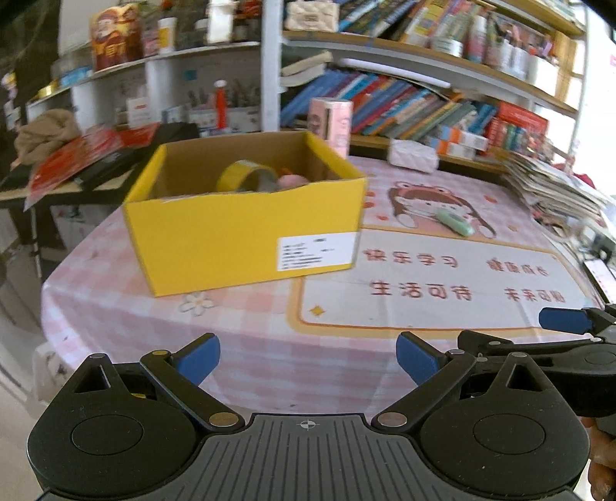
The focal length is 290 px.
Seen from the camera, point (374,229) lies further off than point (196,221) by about 178 mm.
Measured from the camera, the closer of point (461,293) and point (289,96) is point (461,293).
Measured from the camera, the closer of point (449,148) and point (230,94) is point (449,148).
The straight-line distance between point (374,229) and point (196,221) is 270 mm.
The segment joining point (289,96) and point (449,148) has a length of 479 mm.
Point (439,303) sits 310 mm from the camera.
